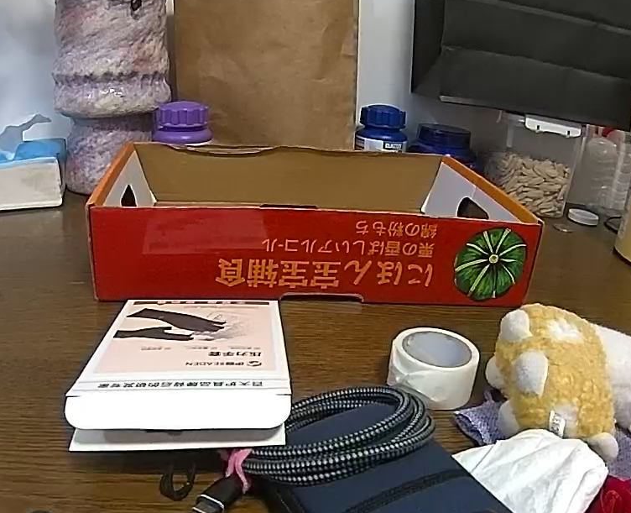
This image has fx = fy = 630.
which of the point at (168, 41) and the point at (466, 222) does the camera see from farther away The point at (168, 41) is further away.
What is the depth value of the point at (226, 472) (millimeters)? Close to 271 millimeters.
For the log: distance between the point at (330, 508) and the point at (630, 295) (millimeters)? My estimate is 437 millimeters.
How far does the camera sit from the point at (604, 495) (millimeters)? Close to 223 millimeters.
